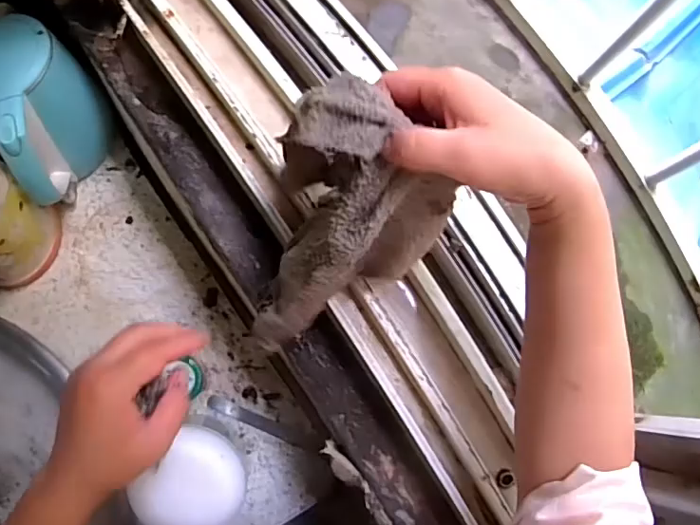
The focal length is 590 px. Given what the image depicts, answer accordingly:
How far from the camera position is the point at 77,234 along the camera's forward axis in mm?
632

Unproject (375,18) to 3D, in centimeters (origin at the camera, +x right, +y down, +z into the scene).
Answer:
(3.3, -23.4, 53.3)

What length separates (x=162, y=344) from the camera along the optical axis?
334 mm

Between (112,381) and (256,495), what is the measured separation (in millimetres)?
362

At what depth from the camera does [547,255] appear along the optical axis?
1.022 ft

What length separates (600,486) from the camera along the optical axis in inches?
11.75

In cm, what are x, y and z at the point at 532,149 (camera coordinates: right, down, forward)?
(9.4, -5.5, 28.2)

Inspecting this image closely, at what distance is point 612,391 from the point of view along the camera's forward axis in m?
0.31

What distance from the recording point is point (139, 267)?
634mm

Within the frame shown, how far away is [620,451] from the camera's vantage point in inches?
12.38

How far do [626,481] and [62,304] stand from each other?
0.60 m

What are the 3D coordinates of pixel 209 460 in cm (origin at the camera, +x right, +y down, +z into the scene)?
(-11.5, 17.2, 47.2)

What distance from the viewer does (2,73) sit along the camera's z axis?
446 millimetres

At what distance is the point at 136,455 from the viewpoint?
0.32 metres
